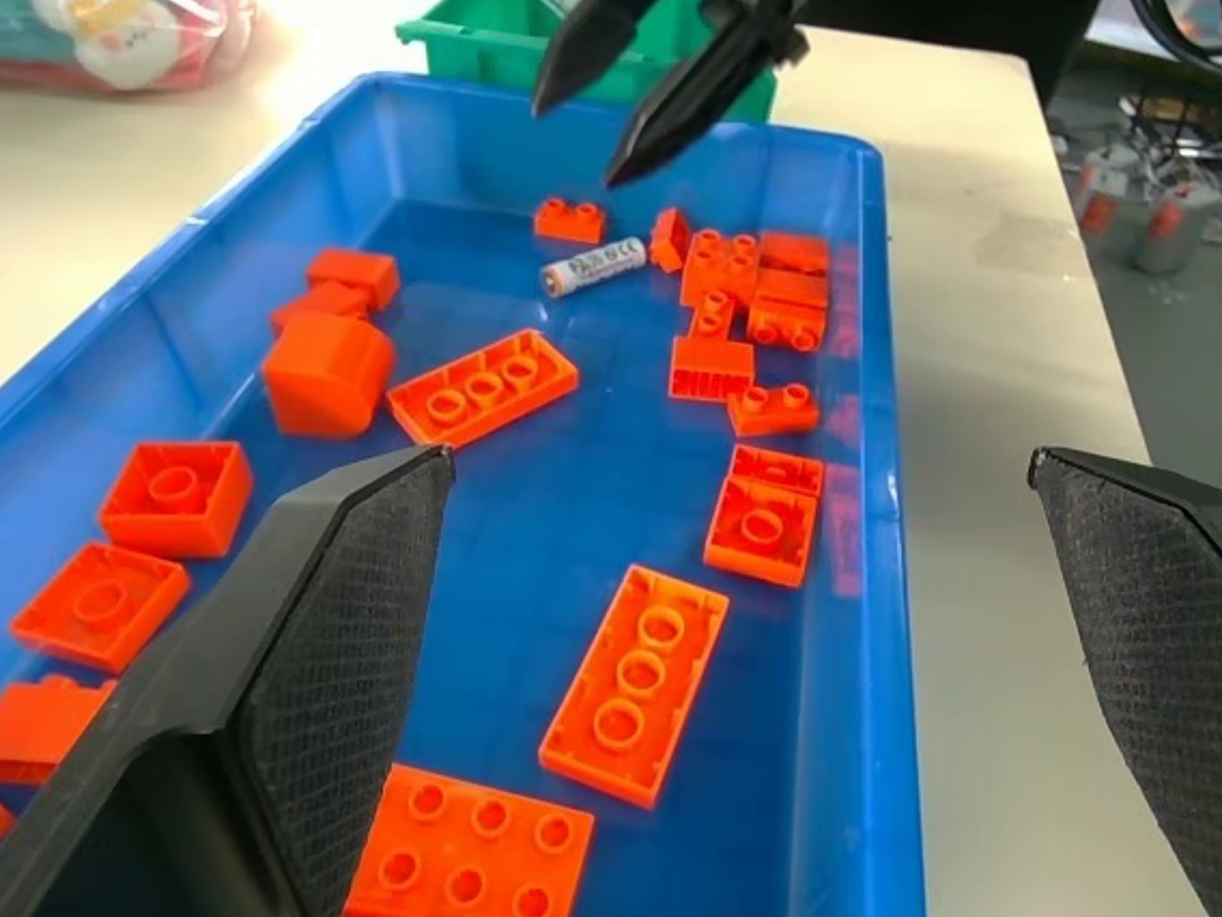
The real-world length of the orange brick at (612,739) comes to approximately 58 millimetres.
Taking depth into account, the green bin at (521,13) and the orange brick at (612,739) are 401 millimetres apart.
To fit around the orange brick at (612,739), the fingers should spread 29 millimetres.
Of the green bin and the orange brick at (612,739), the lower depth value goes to the orange brick.
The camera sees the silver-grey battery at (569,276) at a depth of 332 millimetres.
